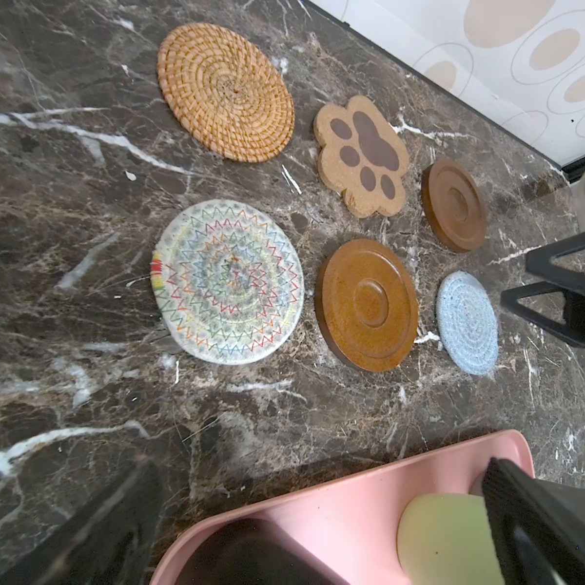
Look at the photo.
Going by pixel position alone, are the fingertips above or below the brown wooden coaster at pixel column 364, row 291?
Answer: Below.
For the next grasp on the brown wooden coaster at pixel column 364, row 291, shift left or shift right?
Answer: Right.
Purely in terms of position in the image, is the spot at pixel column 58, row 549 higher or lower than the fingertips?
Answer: Lower.
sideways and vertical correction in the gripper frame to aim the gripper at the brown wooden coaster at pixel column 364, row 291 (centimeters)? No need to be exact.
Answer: Right 4 cm, then down 4 cm.
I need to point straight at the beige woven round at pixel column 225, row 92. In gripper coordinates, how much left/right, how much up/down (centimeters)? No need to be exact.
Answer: Left 7 cm, then up 10 cm.
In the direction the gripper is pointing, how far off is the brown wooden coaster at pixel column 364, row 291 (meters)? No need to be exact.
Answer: Approximately 0.20 m.
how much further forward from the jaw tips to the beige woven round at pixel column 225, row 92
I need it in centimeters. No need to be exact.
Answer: Approximately 23 cm.
